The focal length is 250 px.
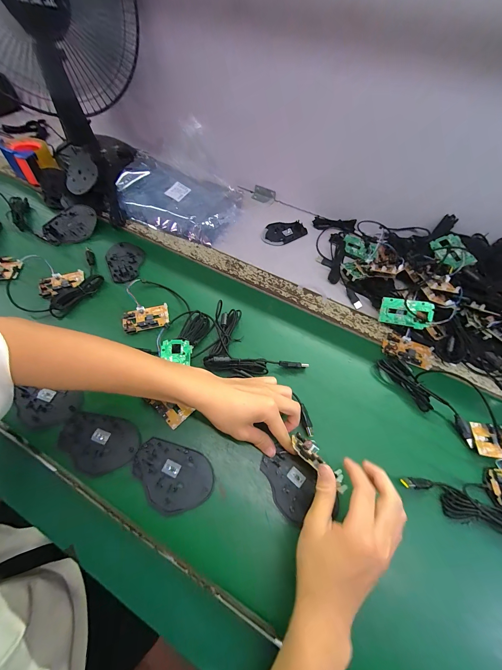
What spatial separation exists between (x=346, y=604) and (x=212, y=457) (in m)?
0.20

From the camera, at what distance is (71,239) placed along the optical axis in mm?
562

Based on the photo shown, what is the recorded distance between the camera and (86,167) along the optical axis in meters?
0.61

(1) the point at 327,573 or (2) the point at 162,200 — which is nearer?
(1) the point at 327,573

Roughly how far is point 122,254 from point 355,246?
1.680 feet

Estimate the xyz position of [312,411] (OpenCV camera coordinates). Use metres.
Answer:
(0.099, 0.122, 0.398)

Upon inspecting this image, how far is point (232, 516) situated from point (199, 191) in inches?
25.51

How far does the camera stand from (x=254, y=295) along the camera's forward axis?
49.0 cm

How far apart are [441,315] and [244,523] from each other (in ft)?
1.48

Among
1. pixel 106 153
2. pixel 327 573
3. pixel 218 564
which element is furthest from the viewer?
pixel 106 153

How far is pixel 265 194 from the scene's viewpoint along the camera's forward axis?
2.147 feet

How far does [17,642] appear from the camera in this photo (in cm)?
30.9

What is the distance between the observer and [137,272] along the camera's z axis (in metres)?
0.51

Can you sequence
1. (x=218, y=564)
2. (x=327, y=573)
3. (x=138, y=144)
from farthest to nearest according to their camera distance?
(x=138, y=144)
(x=218, y=564)
(x=327, y=573)

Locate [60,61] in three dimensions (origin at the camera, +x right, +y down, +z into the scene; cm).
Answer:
(-42.5, -61.0, 55.7)

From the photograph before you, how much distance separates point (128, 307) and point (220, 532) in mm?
395

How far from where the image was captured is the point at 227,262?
53.2cm

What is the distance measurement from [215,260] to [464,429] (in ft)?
1.70

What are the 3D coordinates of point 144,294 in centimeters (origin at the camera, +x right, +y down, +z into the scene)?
(-20.8, -7.8, 48.7)

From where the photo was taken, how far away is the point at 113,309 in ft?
1.57

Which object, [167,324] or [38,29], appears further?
[38,29]

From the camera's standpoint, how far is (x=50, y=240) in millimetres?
553

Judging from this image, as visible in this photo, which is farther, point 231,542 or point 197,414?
point 197,414
